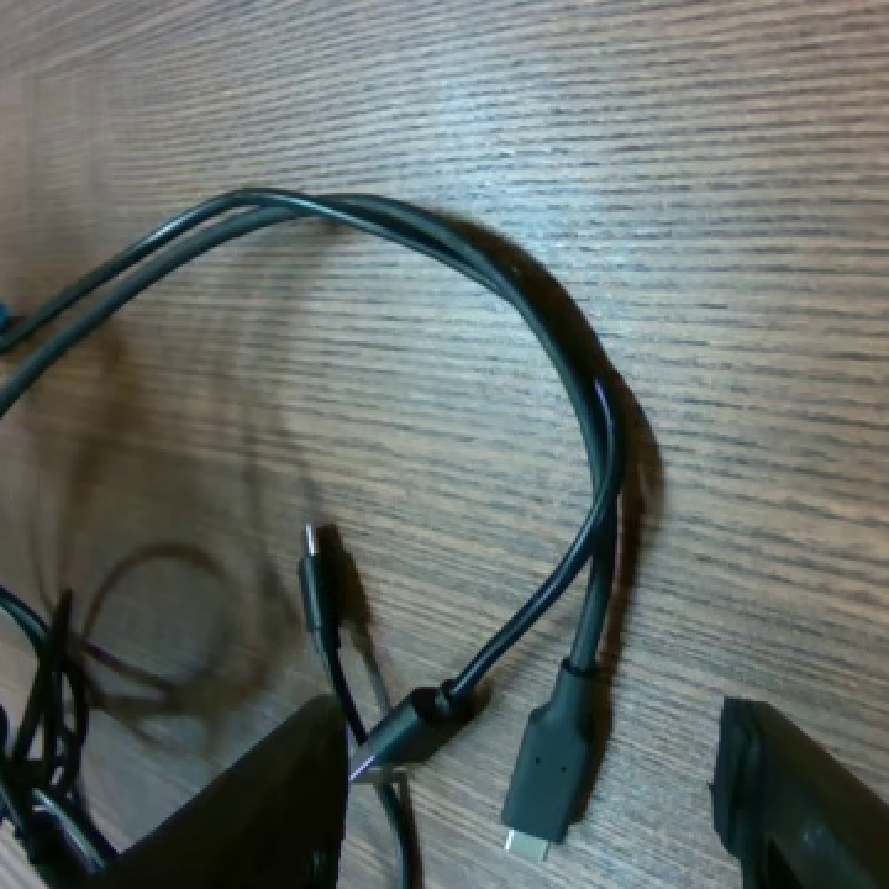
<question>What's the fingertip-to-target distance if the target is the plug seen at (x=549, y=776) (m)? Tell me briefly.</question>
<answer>The plug seen at (x=549, y=776) is located 0.053 m from the end effector's fingertips.</answer>
